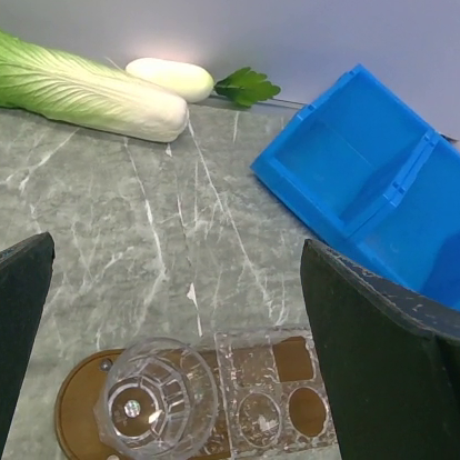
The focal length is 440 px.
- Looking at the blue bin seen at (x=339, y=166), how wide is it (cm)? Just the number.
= 16.0
